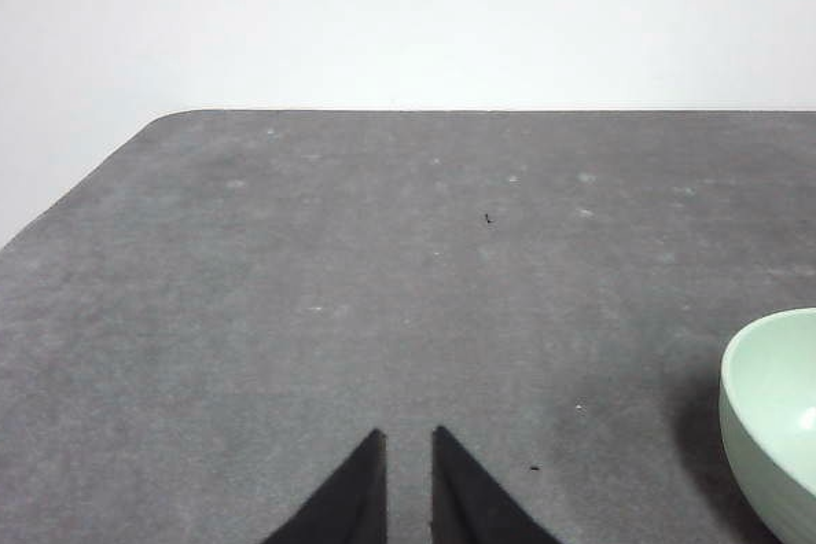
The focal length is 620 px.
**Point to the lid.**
Not in this picture.

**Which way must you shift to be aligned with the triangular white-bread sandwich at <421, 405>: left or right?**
Not in the image.

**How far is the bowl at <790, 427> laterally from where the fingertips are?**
6.3 inches right.

